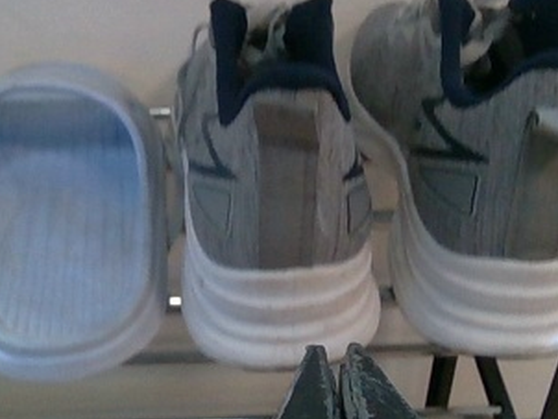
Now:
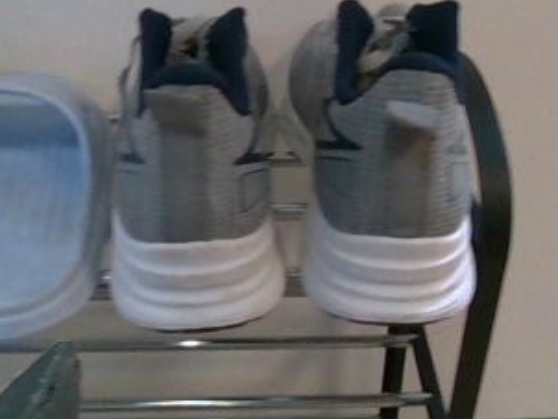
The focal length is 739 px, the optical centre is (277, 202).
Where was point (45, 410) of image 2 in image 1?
on the gripper
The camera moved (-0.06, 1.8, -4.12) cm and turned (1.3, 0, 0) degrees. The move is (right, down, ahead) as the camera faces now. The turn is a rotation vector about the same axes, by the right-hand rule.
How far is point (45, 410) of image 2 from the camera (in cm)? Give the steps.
In image 1: it moves with the camera, so can't triangulate
Depth by eye: about 8.5 cm
